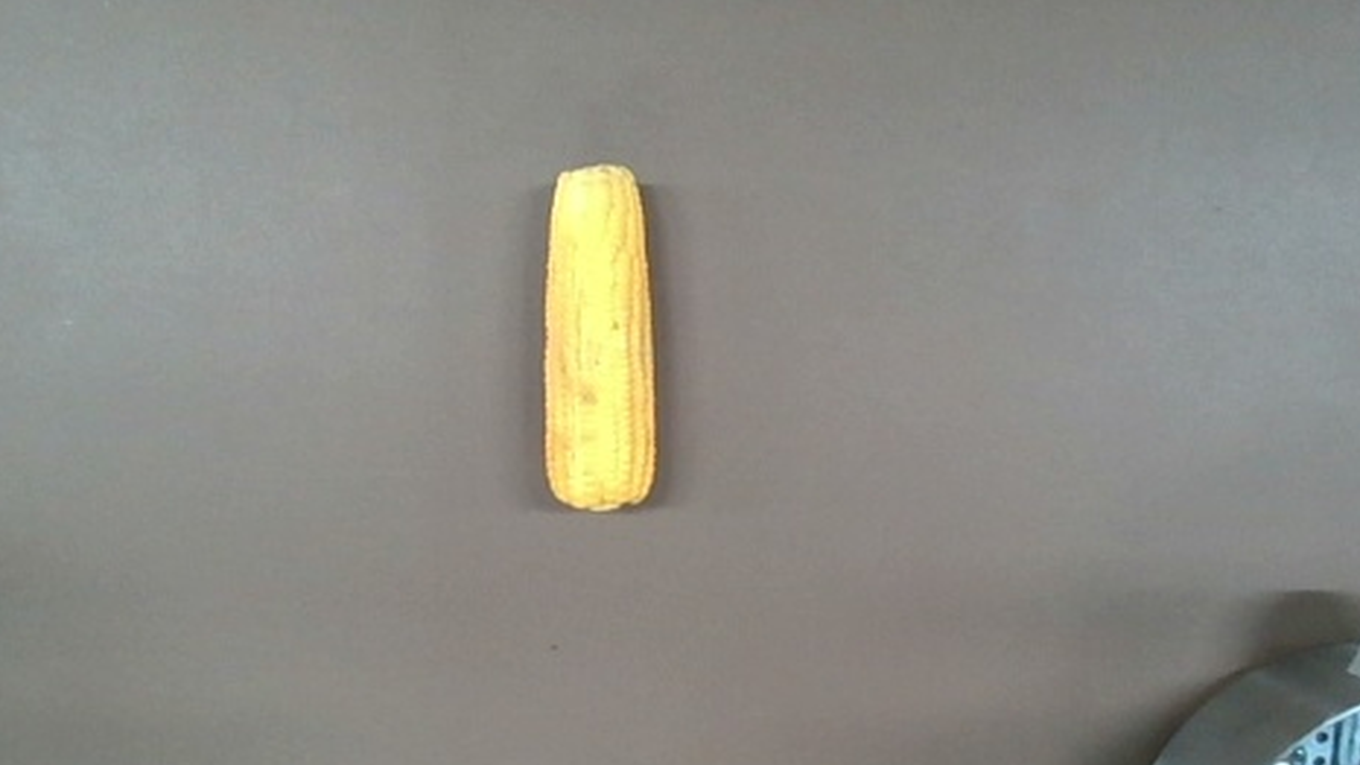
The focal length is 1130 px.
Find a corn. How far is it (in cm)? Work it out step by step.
Location: (599, 310)
Opposite edges: (601, 167), (601, 509)
Size in the image = 509 - 167 = 342 px
Actual size ~ 15.3 cm
Distance from the camera = focal length * actual size / size in the image = 1130 * 15.3 / 342 = 50.6 cm
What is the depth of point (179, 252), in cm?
54.0
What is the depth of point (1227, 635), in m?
0.58
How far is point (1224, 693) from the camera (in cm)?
58.0
